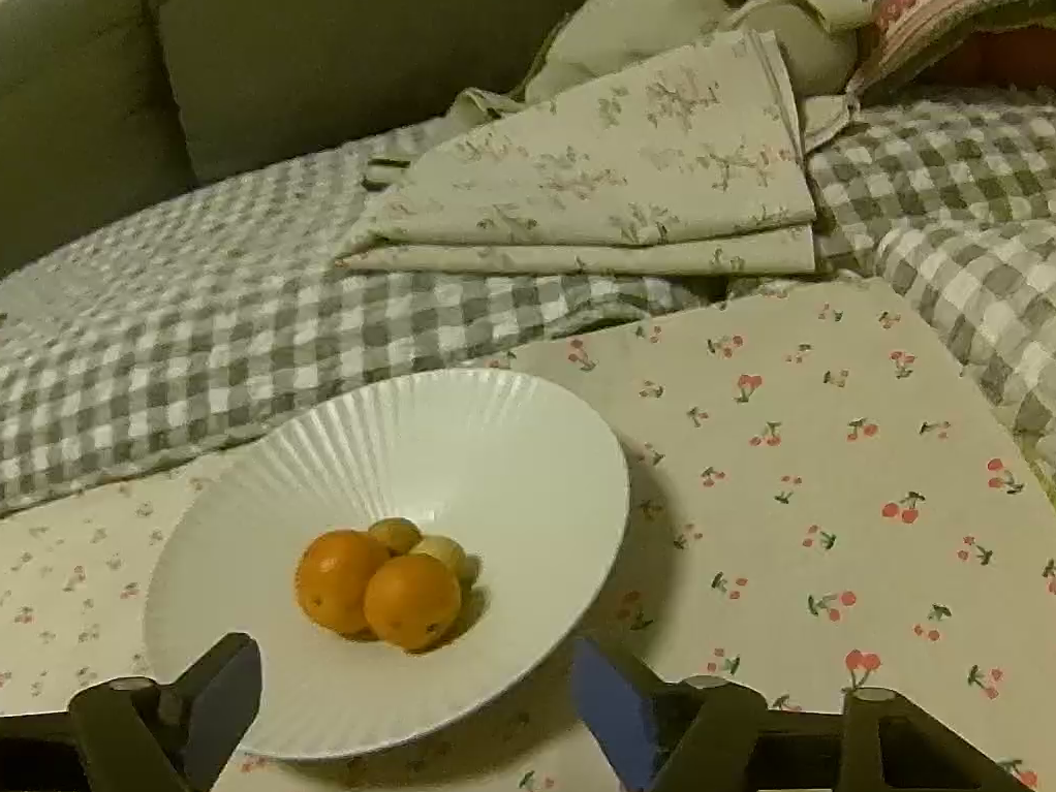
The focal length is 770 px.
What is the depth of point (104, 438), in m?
0.498
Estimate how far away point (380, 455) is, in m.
0.383
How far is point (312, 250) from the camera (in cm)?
55.4
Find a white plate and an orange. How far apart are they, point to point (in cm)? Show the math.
White plate: pixel (500, 463), depth ≈ 34.8 cm
Orange: pixel (334, 570), depth ≈ 30.2 cm
Gap in the image plane ≈ 8.2 cm
Depth gap = 34.8 - 30.2 = 4.6 cm
Distance = √(gap in the image plane² + depth gap²) = √(8.2² + 4.6²) = 9.4 cm
